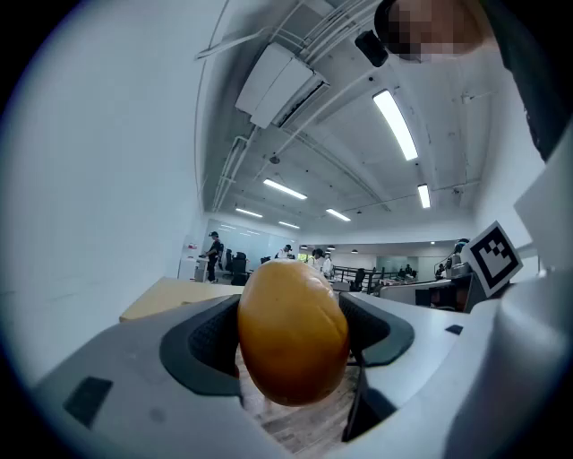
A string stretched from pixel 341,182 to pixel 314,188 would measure 0.90 m.
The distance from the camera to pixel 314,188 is 4.15 m.
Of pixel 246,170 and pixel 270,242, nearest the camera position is pixel 246,170.
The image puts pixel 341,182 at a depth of 3.54 m.
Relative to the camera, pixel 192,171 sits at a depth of 1.39 m.
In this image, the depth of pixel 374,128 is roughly 1.68 m.
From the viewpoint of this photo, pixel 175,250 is 1.52 m away.
